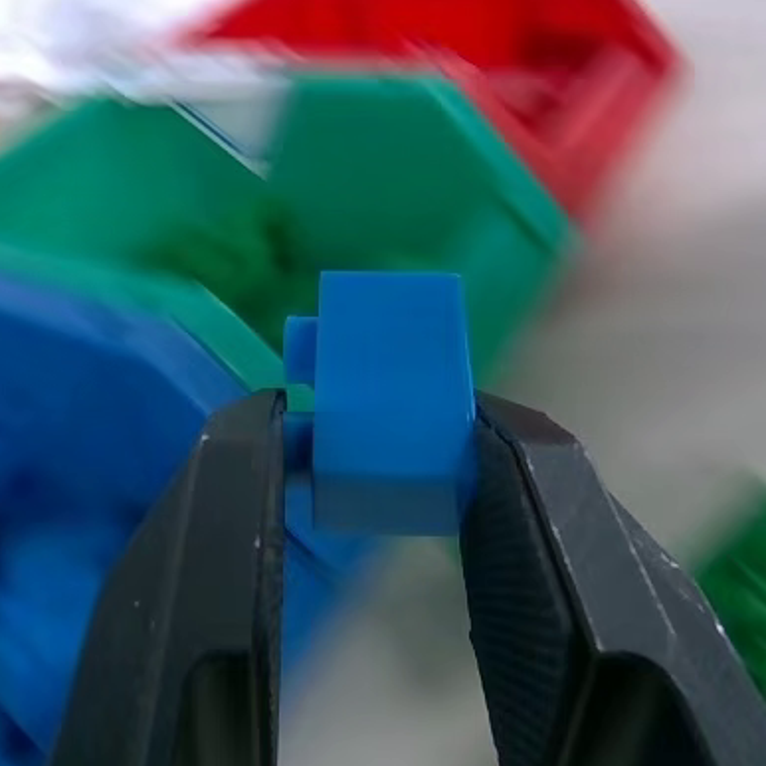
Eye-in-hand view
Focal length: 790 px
Operator: To grasp the blue brick seen at x=392, y=392, what opening width is needed?
Robot: Close to 0.7 in.
Operator: Longest visible extent of the blue brick seen at x=392, y=392?
Robot: Looks like 1.3 in.
Operator: At what distance from the camera does the blue brick seen at x=392, y=392 appear?
Robot: That's 3.6 in.
